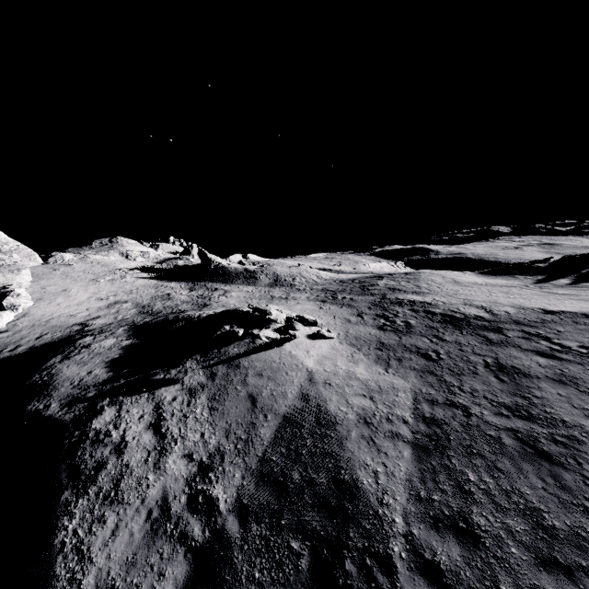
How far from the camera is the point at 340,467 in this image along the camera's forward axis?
7.65 meters

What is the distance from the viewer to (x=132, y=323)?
22672 millimetres

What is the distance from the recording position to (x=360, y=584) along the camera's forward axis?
5297mm

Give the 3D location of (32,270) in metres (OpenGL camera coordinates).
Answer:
(-38.54, 3.59, -43.34)

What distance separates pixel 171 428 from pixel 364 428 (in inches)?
239

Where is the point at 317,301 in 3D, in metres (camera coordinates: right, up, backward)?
(1.97, -0.60, -25.67)

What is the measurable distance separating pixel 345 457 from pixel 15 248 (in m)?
61.6

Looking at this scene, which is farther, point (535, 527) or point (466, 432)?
point (466, 432)

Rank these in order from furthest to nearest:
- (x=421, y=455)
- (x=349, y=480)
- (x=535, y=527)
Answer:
(x=421, y=455)
(x=349, y=480)
(x=535, y=527)

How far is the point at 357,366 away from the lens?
1238 centimetres

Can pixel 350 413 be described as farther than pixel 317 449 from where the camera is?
Yes

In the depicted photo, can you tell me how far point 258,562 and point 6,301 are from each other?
35.0 m

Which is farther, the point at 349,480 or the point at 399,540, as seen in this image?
the point at 349,480

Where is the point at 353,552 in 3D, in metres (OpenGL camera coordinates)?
(1.18, -5.11, -5.83)

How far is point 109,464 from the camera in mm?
8047

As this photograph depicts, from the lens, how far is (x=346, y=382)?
11.2 meters

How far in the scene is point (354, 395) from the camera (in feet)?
34.2

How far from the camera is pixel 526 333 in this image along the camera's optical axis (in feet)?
46.2

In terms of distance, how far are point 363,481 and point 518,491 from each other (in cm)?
330

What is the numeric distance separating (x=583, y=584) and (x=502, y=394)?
5.56 metres

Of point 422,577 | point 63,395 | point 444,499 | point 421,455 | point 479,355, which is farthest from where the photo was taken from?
point 479,355

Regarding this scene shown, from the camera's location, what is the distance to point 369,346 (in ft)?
47.3

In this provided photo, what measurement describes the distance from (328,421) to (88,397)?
28.7ft
